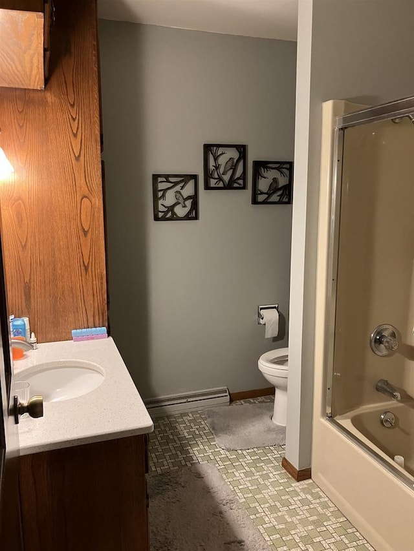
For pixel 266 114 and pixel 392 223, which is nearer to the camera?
pixel 392 223

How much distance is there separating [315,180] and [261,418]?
1.63 metres

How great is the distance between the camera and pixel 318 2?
2.06 metres

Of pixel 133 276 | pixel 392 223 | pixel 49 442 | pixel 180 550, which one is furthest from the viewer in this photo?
pixel 133 276

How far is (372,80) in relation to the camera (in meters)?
2.24

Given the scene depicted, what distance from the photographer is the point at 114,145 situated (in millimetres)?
2828

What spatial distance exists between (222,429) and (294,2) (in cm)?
246

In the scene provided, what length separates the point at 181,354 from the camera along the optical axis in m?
3.16

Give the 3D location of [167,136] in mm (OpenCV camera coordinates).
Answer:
(-242, -862, 2922)

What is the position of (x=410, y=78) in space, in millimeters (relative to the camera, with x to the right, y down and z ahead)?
(1008, -978, 2338)

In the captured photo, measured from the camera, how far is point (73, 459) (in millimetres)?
1393

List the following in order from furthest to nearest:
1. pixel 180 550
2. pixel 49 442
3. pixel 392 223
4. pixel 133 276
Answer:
pixel 133 276
pixel 392 223
pixel 180 550
pixel 49 442

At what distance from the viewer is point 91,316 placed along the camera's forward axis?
2324 mm

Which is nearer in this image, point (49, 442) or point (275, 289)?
point (49, 442)

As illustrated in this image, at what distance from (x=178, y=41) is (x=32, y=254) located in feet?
5.24

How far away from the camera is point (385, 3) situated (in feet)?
7.21

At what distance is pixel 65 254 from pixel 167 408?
138 centimetres

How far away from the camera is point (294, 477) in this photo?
2.43m

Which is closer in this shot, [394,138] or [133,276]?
[394,138]

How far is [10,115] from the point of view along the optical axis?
82.3 inches

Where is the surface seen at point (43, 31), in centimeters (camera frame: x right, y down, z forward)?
(-52, -77, 149)

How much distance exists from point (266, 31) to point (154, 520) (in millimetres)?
2794

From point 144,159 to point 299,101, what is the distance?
108 centimetres
